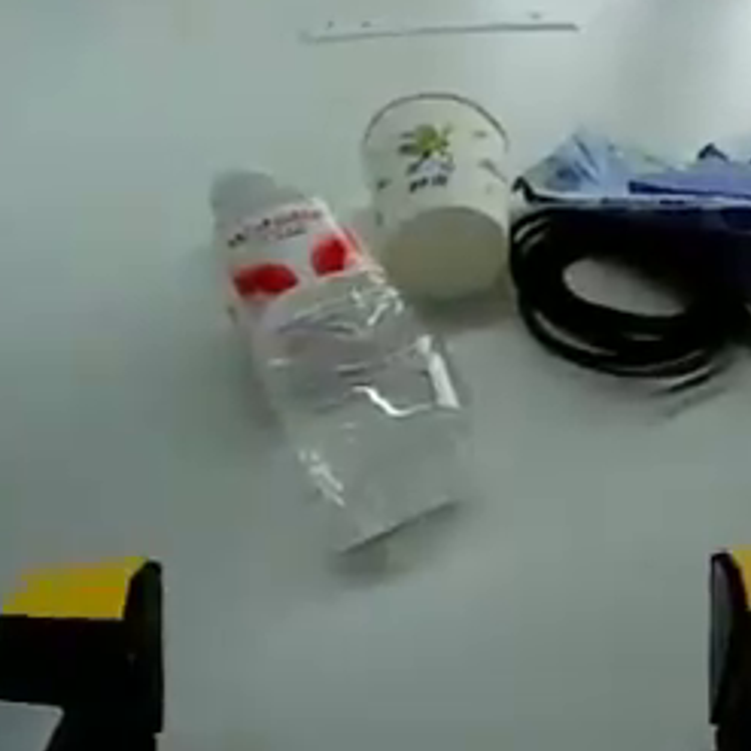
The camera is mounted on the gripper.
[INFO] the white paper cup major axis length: 9.5 cm
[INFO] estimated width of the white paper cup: 5.8 cm
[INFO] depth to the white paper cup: 27.2 cm
